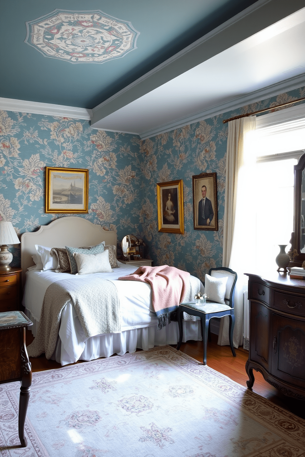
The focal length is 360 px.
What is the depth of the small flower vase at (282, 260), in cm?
322.7
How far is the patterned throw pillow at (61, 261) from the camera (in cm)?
476.6
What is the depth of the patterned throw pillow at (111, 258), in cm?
518.4
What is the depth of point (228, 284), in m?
4.074
